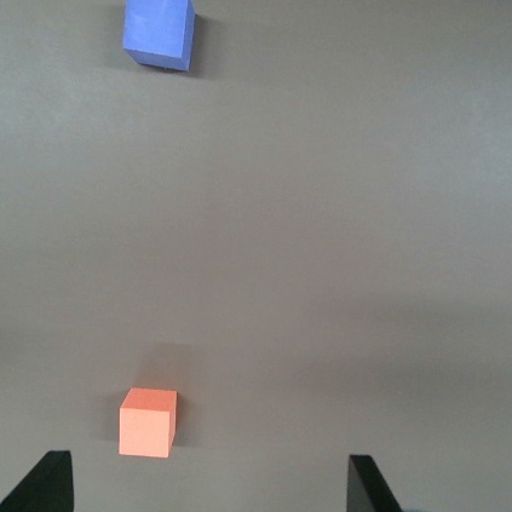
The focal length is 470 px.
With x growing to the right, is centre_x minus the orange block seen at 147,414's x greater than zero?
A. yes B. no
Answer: A
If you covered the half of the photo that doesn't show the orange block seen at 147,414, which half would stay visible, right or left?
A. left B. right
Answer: A
